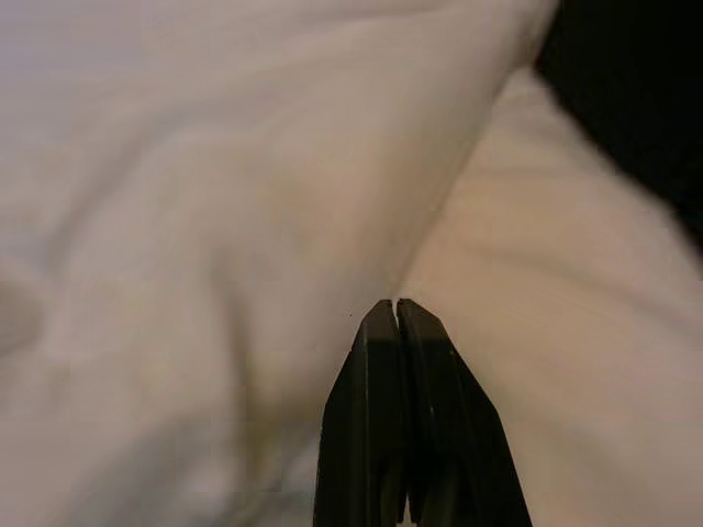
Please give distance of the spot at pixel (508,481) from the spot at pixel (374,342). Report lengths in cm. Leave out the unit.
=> 3.1
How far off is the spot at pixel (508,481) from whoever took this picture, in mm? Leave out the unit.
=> 62
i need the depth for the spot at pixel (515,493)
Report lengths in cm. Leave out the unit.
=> 6.1
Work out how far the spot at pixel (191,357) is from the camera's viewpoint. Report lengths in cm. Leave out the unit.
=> 9.9
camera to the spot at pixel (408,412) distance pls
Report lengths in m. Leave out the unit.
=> 0.072
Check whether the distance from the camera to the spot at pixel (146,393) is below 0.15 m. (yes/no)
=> Yes
